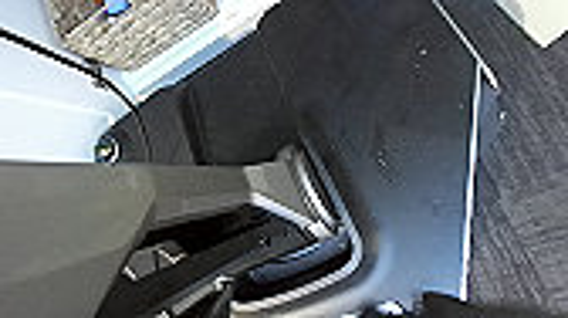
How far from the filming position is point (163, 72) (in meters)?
0.751

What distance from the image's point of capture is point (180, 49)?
2.409 ft

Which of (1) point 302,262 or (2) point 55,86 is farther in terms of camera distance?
(2) point 55,86

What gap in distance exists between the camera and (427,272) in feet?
1.128

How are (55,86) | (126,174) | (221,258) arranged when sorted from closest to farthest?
(126,174)
(221,258)
(55,86)

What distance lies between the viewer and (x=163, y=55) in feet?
2.470

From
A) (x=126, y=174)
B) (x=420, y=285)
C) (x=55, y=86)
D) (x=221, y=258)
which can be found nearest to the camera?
(x=126, y=174)

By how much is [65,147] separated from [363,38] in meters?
0.586

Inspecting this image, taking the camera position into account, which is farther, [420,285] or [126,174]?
[420,285]

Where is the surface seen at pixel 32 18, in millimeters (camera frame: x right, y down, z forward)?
(-490, -288, 589)

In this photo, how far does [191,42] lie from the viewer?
0.725m

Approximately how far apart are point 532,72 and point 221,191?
2.014ft

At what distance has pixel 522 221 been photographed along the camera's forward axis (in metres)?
0.530

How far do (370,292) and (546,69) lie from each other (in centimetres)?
51.1

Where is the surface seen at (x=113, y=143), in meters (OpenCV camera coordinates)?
(-0.311, -0.034, 0.562)

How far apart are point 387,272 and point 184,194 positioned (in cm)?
28.5

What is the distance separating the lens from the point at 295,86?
1.450 feet

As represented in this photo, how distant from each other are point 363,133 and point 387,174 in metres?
0.061

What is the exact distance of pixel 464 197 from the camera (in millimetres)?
339

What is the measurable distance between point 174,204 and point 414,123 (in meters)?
0.314

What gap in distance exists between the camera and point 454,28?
1.193ft

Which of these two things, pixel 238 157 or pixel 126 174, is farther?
pixel 238 157

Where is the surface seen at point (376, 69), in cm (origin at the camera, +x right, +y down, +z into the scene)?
(13.6, -12.4, 39.6)
